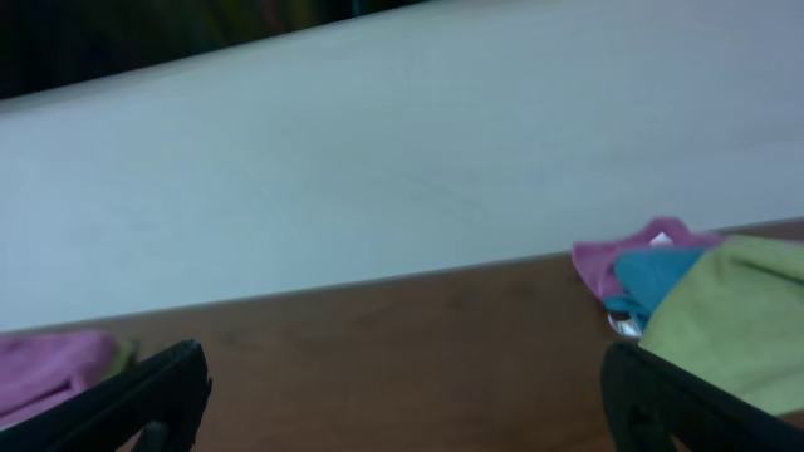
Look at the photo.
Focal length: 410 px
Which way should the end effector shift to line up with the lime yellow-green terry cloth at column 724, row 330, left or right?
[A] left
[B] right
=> B
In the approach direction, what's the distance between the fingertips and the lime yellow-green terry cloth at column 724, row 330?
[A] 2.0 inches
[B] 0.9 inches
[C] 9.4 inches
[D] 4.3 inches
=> C
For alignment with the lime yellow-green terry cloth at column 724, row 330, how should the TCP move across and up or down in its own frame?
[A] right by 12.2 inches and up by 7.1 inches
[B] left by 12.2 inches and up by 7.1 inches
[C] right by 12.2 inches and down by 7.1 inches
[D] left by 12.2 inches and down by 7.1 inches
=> C
